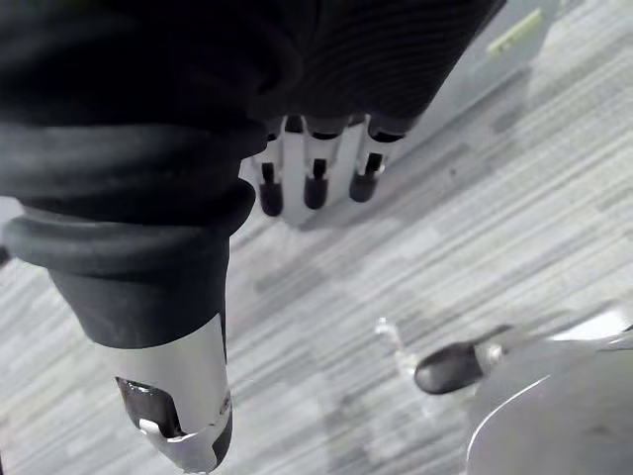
Guess how far the surface at 56,364 is from the lens. Tell me briefly.

Maybe 0.863 m.

how far away is the surface at 395,456 from the camera in this shot
Tell me briefly.

It's roughly 0.504 m from the lens.

how far is the surface at 367,449 from the surface at 619,42 in real life
Tell me briefly.

Just about 0.804 m.

How far back from the lens is the surface at 588,353? Tell me briefly.

It's 0.153 m away.

The surface at 367,449 is less than 0.76 m from camera, true? Reply YES or NO.

YES

Estimate the distance from the camera to the surface at 619,42. Tell me briefly.

0.466 m.

The surface at 167,427 is how far from the camera? Tell me briefly.

Approximately 0.081 m.

At what distance from the camera does the surface at 508,76 appear? Tell me briefly.

I'd estimate 0.516 m.

